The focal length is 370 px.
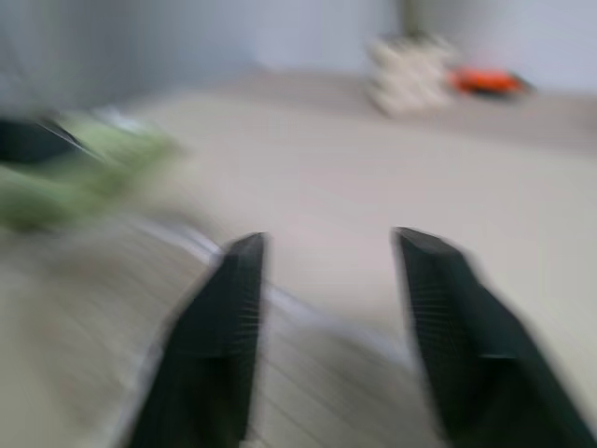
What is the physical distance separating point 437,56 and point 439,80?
0.029 metres

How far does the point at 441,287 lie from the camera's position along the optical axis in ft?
0.237

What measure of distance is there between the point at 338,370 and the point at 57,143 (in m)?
0.172

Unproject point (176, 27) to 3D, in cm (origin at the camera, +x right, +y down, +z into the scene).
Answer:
(-28.7, -48.2, 89.8)

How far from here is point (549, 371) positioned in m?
0.061

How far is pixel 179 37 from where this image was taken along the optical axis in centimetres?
90.8

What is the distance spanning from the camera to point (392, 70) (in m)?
0.443

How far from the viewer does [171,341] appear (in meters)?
0.065

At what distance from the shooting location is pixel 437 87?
453 millimetres

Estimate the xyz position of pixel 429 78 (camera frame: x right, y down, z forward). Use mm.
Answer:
(166, -177, 447)

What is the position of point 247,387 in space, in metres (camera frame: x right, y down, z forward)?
(-0.009, 0.032, 0.072)

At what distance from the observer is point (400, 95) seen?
457 millimetres

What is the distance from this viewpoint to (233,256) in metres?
0.080

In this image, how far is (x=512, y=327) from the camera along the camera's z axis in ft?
0.212
